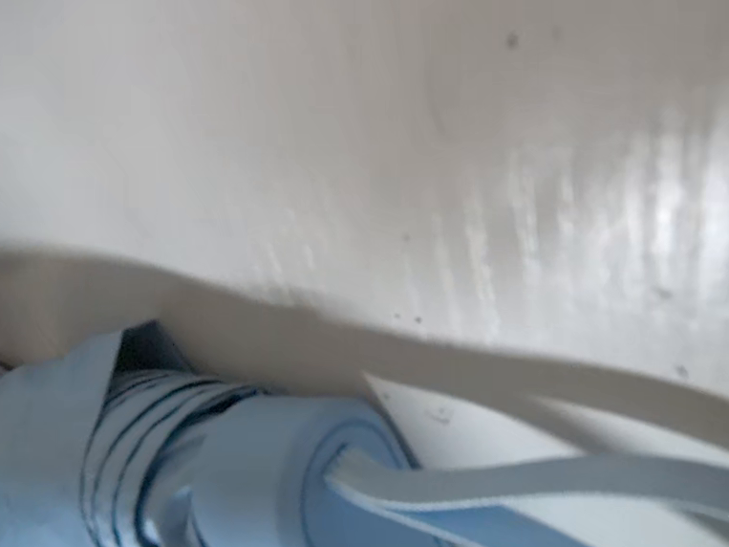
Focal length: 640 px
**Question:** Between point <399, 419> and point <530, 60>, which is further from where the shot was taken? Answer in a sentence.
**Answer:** Seen from the camera, of point <530, 60> and point <399, 419> the further one is point <399, 419>.

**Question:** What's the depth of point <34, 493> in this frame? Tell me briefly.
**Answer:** The image puts point <34, 493> at a depth of 0.118 meters.

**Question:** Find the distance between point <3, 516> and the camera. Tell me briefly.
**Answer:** Along the camera's viewing axis, point <3, 516> is 0.129 meters out.

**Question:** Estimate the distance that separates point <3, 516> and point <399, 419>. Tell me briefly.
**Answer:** The estimated distance from point <399, 419> to point <3, 516> is 0.090 meters.

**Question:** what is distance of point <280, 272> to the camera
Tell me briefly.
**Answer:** The image puts point <280, 272> at a depth of 0.085 meters.

